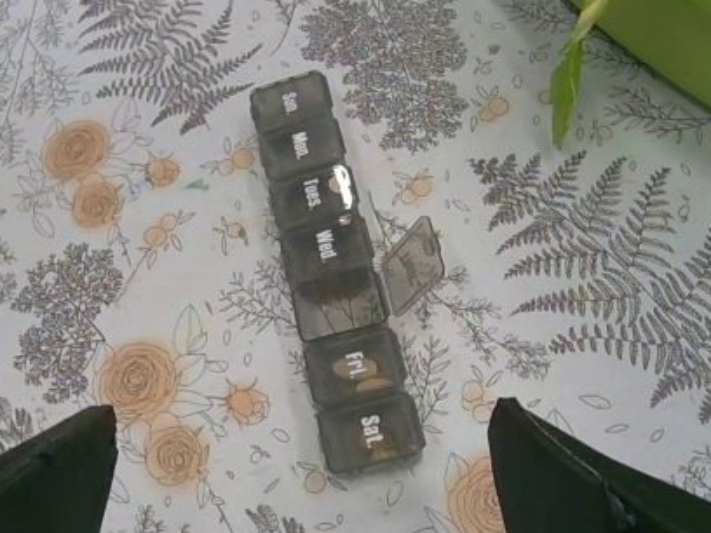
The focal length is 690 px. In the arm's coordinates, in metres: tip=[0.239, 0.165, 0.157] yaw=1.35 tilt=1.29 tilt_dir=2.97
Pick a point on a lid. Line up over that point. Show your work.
Lid: pixel (415, 262)
Going straight down, the gripper lands at: (365, 522)
Error right in the picture ≈ 0.027 m
Error up in the picture ≈ 0.092 m
Picture right, in the arm's axes = (cos(yaw), sin(yaw)) = (cos(1.35), sin(1.35)) = (0.219, 0.976)
Picture up, in the arm's axes = (-sin(yaw), cos(yaw)) = (-0.976, 0.219)
Move = error right × picture right + error up × picture up = 0.027 × (0.219, 0.976) + 0.092 × (-0.976, 0.219) = (-0.084, 0.046) m
New position = tip + move = (0.239, 0.165) + (-0.084, 0.046) = (0.155, 0.211) m
Distance to move = √((-0.084)² + 0.046²) = 0.096 m
Lined up before moving (within 0.02 m)? 0.096 ≥ 0.02, so no
